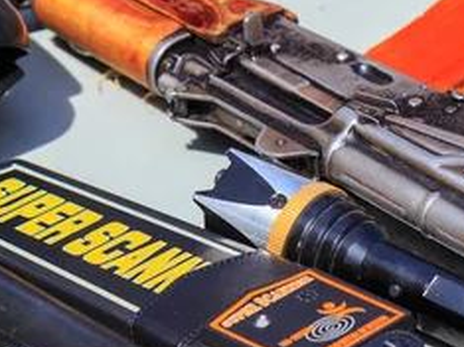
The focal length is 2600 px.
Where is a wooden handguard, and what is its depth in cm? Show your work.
Pixel: (135, 6)
Edges: (34, 2), (293, 16)
Size in pixels = √((293 - 34)² + (16 - 2)²) = 259 px
Actual size ≈ 14.2 cm
Distance from the camera = focal length · actual size / size in pixels = 2600 · 14.2 / 259 = 142.5 cm
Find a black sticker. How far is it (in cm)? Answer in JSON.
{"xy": [77, 233], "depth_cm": 127.9}
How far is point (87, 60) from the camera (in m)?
1.475
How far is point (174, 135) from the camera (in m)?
1.408
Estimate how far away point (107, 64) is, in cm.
143.2
